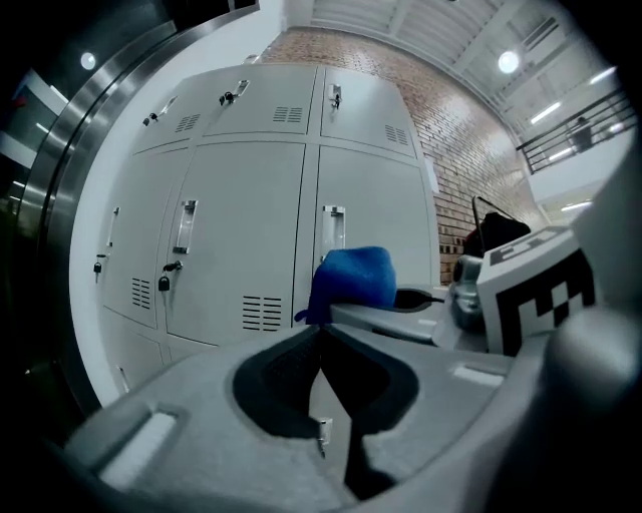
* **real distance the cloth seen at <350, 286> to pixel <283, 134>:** 0.35 meters
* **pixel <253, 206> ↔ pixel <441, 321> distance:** 0.30 meters
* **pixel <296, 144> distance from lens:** 0.28 meters
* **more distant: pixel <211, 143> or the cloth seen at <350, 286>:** pixel <211, 143>
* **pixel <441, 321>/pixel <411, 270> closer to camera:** pixel <441, 321>
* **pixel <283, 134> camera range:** 0.28 meters
